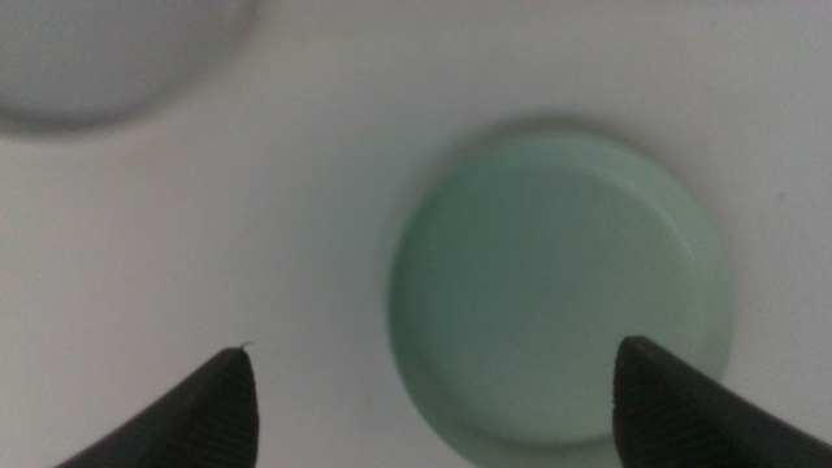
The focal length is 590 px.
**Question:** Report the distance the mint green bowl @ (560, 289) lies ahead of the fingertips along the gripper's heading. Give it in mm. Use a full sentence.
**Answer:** Along where the gripper points, the separation between its tips and the mint green bowl @ (560, 289) is 185 mm.

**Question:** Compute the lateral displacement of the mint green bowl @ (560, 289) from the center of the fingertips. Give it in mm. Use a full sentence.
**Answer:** The horizontal offset in the image from the tool tip to the mint green bowl @ (560, 289) is 74 mm right.

